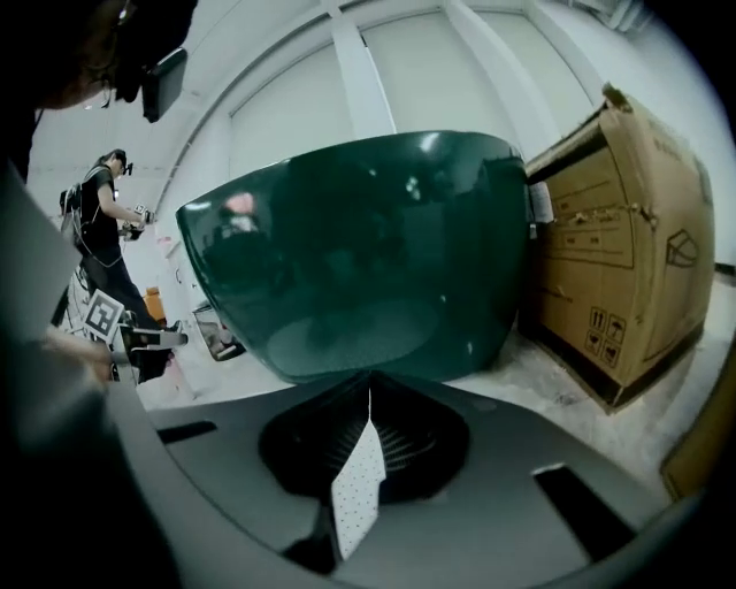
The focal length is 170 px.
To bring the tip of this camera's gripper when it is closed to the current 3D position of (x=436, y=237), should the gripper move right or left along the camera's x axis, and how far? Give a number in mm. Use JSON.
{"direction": "right", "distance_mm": 125}

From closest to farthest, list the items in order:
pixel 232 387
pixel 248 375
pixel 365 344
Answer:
pixel 365 344 < pixel 232 387 < pixel 248 375

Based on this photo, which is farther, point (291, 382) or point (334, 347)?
point (291, 382)

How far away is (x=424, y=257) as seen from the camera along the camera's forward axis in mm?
300

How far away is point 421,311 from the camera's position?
0.336m

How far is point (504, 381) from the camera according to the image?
1.101 ft

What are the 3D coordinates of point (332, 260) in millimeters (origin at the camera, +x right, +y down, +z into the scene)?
(-66, -51, 317)

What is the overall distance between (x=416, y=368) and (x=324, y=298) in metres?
0.270

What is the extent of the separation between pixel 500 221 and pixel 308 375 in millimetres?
583

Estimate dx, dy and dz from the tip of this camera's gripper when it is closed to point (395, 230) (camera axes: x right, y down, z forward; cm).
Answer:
(5.2, -15.2, 18.3)

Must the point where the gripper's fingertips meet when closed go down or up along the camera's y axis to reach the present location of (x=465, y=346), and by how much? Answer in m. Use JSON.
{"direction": "down", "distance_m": 0.081}

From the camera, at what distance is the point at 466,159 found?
23.0 centimetres

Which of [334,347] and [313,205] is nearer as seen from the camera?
[313,205]

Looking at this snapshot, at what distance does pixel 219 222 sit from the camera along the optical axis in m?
0.298

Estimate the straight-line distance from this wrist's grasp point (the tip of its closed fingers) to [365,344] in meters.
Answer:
0.282

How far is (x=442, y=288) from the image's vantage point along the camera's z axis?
1.037ft

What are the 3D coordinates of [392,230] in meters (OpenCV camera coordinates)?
(0.041, -0.099, 0.289)

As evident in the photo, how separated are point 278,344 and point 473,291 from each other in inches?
18.82

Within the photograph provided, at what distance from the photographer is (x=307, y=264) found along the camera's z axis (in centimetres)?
32.2

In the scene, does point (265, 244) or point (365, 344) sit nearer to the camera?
point (265, 244)

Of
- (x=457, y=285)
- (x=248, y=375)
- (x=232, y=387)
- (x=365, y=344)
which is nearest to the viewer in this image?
(x=457, y=285)

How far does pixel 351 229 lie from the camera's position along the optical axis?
29.4cm

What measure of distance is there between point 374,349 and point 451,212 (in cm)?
31.8

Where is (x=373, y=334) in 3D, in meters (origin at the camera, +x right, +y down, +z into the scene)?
(0.010, 0.100, 0.367)

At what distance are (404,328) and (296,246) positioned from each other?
0.271m

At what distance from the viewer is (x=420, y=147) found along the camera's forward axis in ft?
0.760

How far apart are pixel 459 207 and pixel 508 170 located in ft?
0.447
